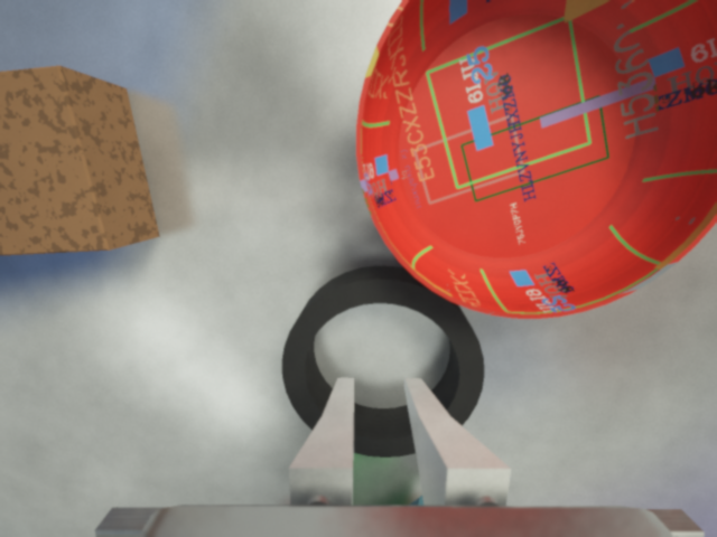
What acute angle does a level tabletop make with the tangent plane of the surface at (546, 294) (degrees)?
75
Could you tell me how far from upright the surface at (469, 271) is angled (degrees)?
39
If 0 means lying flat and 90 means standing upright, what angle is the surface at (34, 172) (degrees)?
0
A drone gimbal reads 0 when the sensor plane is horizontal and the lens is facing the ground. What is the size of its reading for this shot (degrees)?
16
